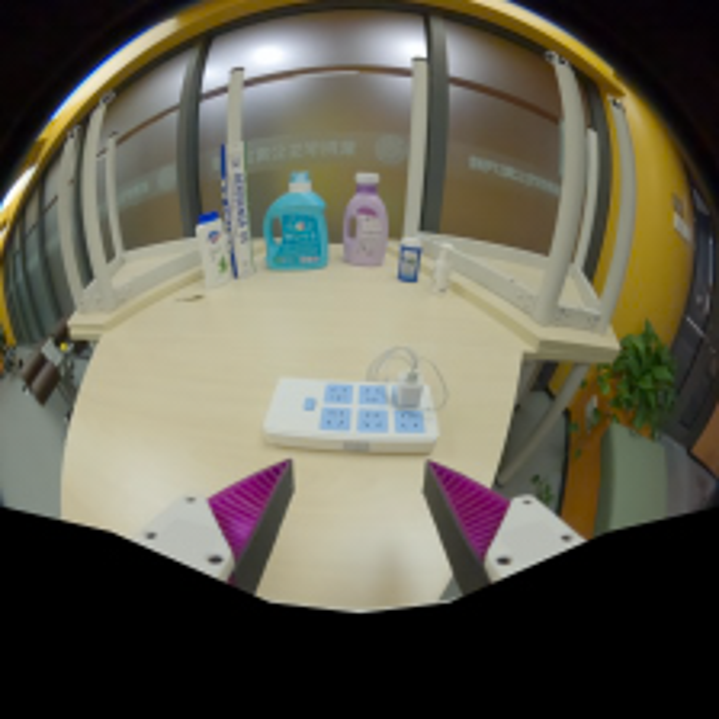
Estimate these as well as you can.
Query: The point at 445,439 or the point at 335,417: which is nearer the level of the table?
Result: the point at 445,439
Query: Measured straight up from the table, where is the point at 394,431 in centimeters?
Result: 3 centimeters
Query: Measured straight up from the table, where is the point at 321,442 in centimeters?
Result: 2 centimeters
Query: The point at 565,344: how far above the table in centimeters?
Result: 2 centimeters
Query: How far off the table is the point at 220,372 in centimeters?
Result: 0 centimeters
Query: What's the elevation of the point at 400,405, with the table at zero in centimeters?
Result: 3 centimeters
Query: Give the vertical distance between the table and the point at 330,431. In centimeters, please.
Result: 3 centimeters
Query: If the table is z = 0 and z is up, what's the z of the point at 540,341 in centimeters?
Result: 2 centimeters
